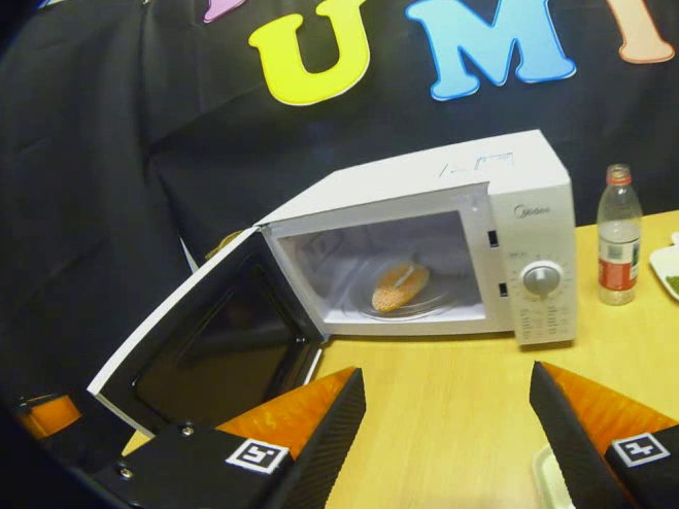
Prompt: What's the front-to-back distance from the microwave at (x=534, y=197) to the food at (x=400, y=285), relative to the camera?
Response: My estimate is 27.0 centimeters.

